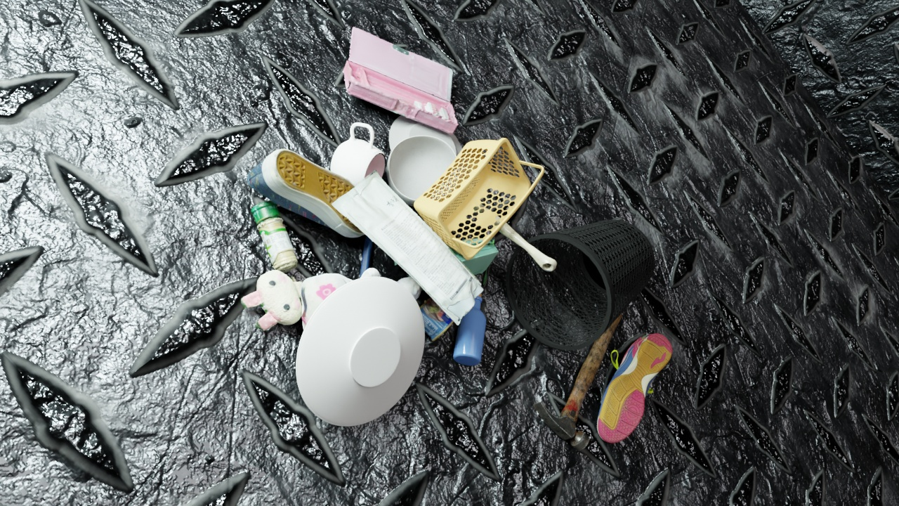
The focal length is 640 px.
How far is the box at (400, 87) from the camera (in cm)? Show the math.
Opposite edges: (343, 70), (456, 118)
Physical size parallel to the image plane ≈ 24.0 cm
Size in the image = √((456 − 343)² + (118 − 70)²) = 123 px
Depth = focal length × physical size / size in the image = 640 × 24.0 / 123 = 124.9 cm
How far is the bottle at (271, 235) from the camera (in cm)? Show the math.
Opposite edges: (258, 198), (287, 272)
Physical size parallel to the image plane ≈ 12.4 cm
Size in the image = √((287 − 258)² + (272 − 198)²) = 79 px
Depth = focal length × physical size / size in the image = 640 × 12.4 / 79 = 100.5 cm
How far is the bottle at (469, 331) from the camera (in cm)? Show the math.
Opposite edges: (479, 296), (467, 365)
Physical size parallel to the image plane ≈ 12.4 cm
Size in the image = √((479 − 467)² + (365 − 296)²) = 70 px
Depth = focal length × physical size / size in the image = 640 × 12.4 / 70 = 113.4 cm
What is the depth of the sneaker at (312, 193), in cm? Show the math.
Opposite edges: (248, 175), (363, 234)
Physical size parallel to the image plane ≈ 20.5 cm
Size in the image = √((363 − 248)² + (234 − 175)²) = 129 px
Depth = focal length × physical size / size in the image = 640 × 20.5 / 129 = 101.7 cm
